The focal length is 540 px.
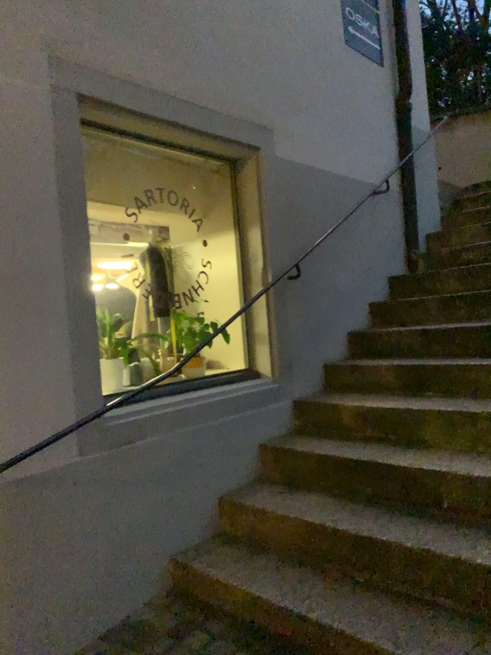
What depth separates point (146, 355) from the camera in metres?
2.89

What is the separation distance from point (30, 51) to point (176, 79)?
735 millimetres

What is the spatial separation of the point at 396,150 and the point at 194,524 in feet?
10.8

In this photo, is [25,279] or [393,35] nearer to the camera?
[25,279]

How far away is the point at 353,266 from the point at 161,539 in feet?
7.13

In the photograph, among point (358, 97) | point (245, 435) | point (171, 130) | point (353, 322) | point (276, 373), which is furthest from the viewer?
point (358, 97)

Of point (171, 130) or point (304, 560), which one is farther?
point (171, 130)

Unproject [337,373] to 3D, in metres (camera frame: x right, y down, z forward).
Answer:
(0.56, 0.32, 3.24)

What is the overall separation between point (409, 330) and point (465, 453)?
1164mm

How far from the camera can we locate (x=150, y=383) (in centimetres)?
247

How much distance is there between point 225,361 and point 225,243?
707 mm

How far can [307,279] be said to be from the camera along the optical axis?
3264 millimetres

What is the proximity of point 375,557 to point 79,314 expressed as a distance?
1415 mm

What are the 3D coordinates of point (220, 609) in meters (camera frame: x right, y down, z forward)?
(-0.09, 1.10, 2.08)

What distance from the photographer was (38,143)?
1990mm

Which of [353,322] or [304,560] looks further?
[353,322]

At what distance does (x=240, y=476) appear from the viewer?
274 centimetres

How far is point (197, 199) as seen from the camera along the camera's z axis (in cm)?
325

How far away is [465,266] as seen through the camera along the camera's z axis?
365 centimetres

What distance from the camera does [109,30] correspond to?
7.41 ft

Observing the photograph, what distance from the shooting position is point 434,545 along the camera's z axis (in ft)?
6.09

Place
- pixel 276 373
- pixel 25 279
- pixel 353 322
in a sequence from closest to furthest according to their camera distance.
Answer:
pixel 25 279, pixel 276 373, pixel 353 322

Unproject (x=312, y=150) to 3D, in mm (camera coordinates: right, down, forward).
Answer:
(421, -1054, 3389)
